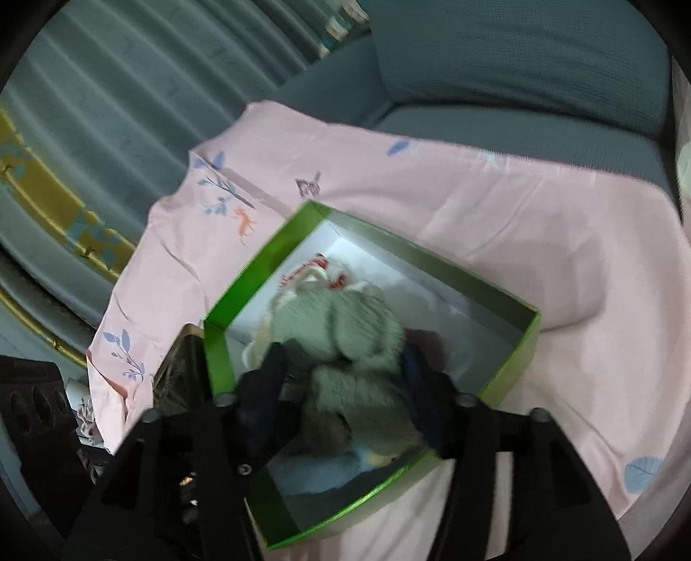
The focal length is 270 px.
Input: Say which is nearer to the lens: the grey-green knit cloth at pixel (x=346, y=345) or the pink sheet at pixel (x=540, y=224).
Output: The closer one is the grey-green knit cloth.
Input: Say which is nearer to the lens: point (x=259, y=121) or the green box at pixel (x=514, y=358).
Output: The closer one is the green box at pixel (x=514, y=358).
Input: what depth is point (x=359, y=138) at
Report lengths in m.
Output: It's 0.432m away.
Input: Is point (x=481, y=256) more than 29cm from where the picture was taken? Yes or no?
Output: no
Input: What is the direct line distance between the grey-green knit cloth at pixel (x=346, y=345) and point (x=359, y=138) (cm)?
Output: Straight line: 43.1cm.
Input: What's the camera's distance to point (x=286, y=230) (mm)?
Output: The camera is 304mm from point (x=286, y=230).
